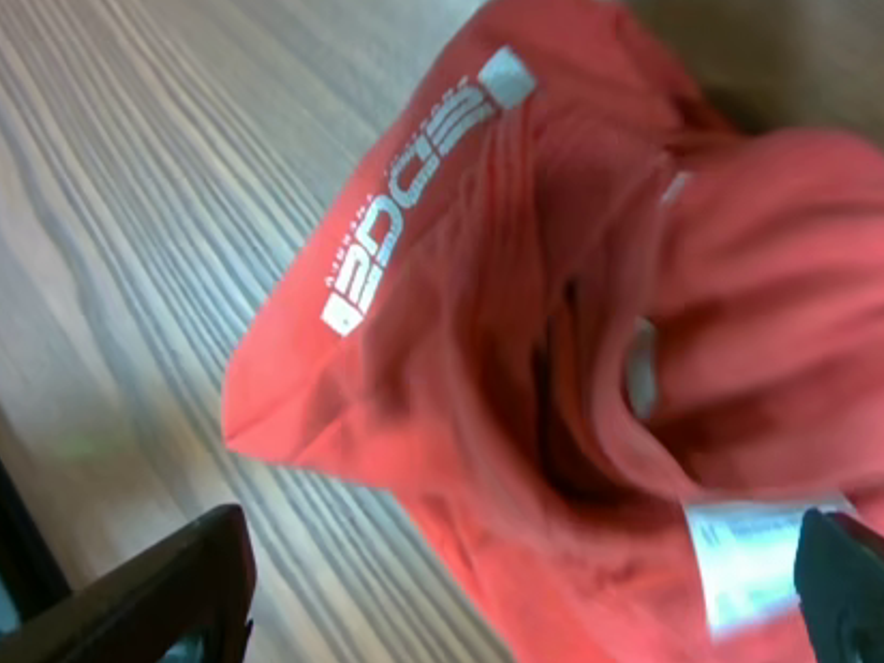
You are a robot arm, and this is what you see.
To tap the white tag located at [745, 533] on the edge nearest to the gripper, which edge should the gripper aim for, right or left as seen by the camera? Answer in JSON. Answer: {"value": "left"}
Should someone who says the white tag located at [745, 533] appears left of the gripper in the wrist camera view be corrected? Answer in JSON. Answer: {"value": "yes"}
